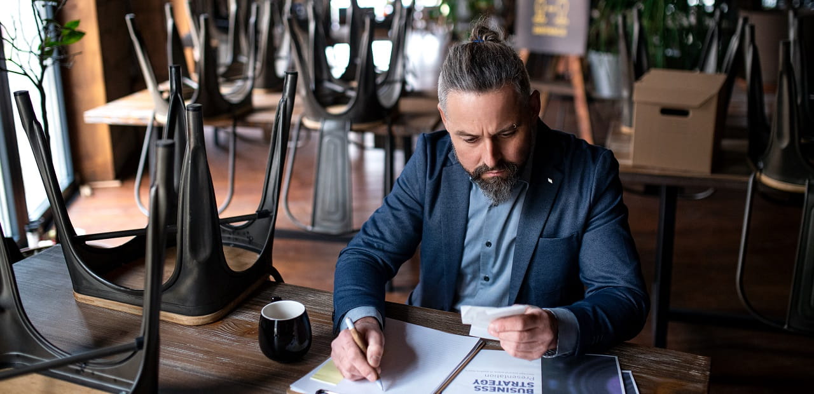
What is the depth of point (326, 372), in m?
1.150
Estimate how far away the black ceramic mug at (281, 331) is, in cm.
117.3
